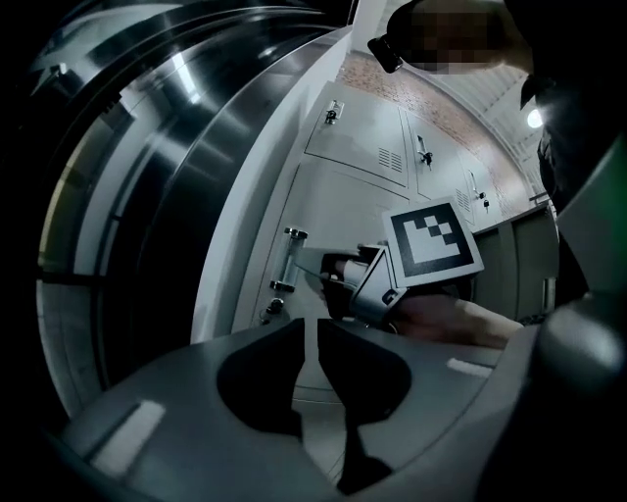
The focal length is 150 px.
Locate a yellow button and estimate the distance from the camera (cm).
Yellow button not found.

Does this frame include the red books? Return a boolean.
False

